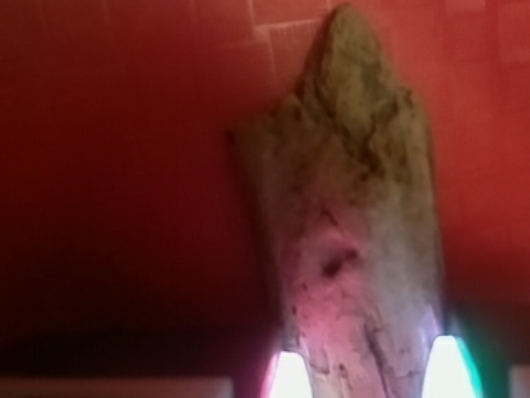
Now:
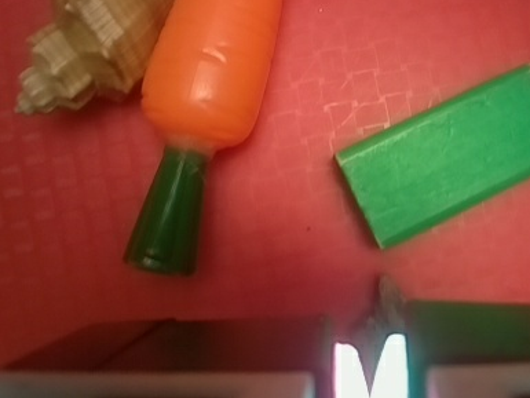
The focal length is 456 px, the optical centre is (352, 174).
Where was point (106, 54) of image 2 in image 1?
out of view
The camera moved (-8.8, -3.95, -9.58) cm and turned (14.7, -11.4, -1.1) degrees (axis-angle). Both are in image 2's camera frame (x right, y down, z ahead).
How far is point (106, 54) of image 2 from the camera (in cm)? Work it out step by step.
Same point in image 1: out of view, so can't triangulate
Depth: about 10.5 cm
